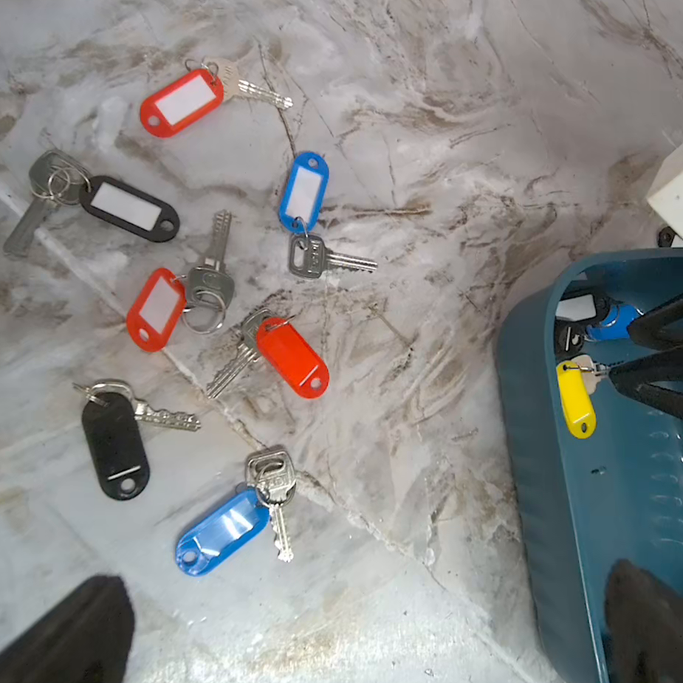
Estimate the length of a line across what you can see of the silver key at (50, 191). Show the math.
Actual span ≈ 5.0 cm
Edges: (26, 253), (66, 154)
Apparent span = sqrt((66 - 26)^2 + (253 - 154)^2) = 107 px
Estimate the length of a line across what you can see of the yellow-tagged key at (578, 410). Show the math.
Actual span ≈ 4.7 cm
Edges: (568, 362), (584, 437)
Apparent span = sqrt((584 - 568)^2 + (437 - 362)^2) = 77 px
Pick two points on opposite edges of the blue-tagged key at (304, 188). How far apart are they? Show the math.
Actual span ≈ 4.8 cm
Edges: (293, 233), (314, 152)
Apparent span = sqrt((314 - 293)^2 + (233 - 152)^2) = 84 px
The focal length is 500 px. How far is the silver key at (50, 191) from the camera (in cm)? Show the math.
Depth = focal length * actual span / apparent span = 500 * 5.0 / 107 = 23.4 cm
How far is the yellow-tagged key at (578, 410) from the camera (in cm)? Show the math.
Depth = focal length * actual span / apparent span = 500 * 4.7 / 77 = 30.5 cm
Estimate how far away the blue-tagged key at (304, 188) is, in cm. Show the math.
Depth = focal length * actual span / apparent span = 500 * 4.8 / 84 = 28.6 cm
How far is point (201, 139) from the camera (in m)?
0.275
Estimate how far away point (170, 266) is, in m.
0.260
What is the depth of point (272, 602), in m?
0.251
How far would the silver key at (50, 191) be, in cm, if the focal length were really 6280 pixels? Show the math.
Depth = focal length * actual span / apparent span = 6280 * 5.0 / 107 = 293.5 cm
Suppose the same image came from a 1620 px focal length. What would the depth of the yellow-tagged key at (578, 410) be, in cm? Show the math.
Depth = focal length * actual span / apparent span = 1620 * 4.7 / 77 = 98.9 cm
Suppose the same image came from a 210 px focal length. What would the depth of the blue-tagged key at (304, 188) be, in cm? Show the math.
Depth = focal length * actual span / apparent span = 210 * 4.8 / 84 = 12.0 cm
